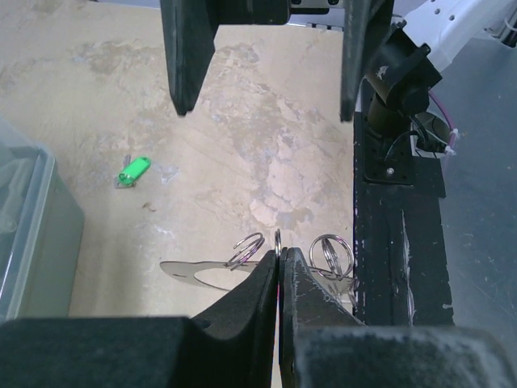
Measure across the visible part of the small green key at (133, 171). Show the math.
Actual size ≈ 4.6 cm
Edge pixels: (122, 183), (147, 158)
Size in the image = sqrt((147 - 122)^2 + (183 - 158)^2) = 35 px
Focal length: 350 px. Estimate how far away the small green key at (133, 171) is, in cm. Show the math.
Depth = focal length * actual size / size in the image = 350 * 4.6 / 35 = 46.0 cm
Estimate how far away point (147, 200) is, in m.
0.436
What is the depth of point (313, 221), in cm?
44.1
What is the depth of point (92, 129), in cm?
48.4
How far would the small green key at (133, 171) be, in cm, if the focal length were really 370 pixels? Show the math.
Depth = focal length * actual size / size in the image = 370 * 4.6 / 35 = 48.6 cm
